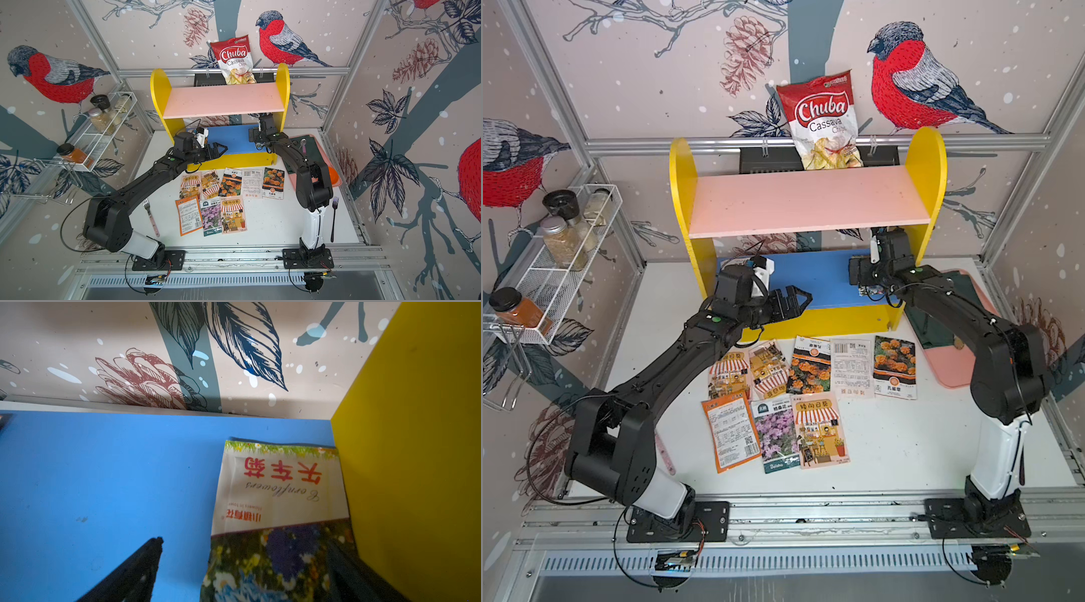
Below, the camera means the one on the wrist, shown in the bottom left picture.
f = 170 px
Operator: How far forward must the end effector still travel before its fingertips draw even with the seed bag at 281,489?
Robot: 0.049 m
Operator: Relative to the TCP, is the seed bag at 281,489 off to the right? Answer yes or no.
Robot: Yes
